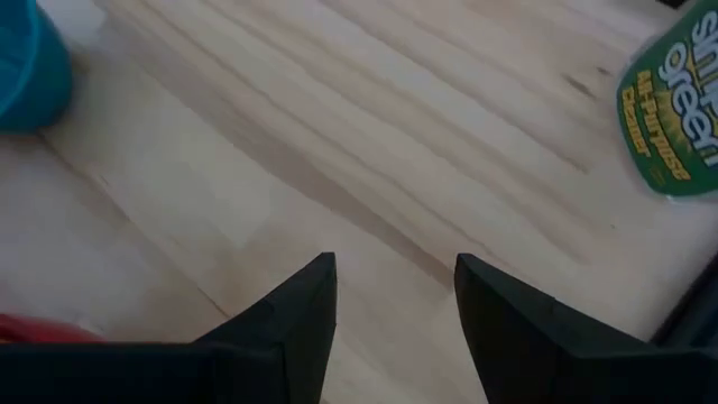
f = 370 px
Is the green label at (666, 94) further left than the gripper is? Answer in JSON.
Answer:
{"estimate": false}
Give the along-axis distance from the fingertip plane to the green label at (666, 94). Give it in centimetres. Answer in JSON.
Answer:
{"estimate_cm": 11.4}
